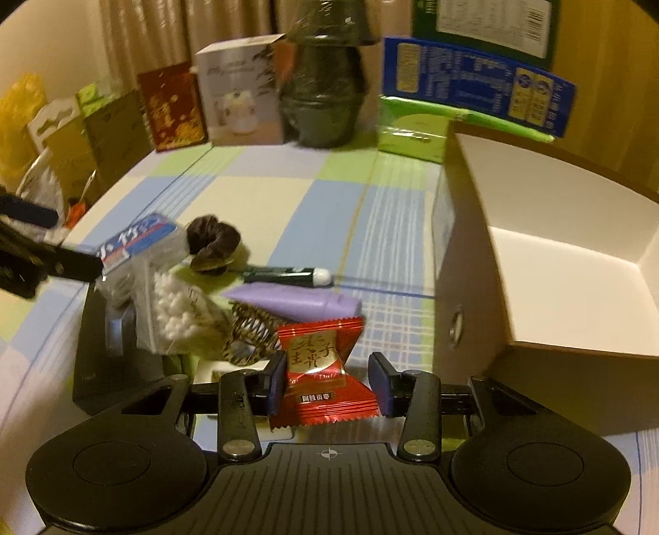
closer one (the spot at <249, 100>, the spot at <375, 267>) ... The spot at <375, 267>
the spot at <297, 388> camera depth ... 126 millimetres
the spot at <402, 187> distance from lens ... 378 millimetres
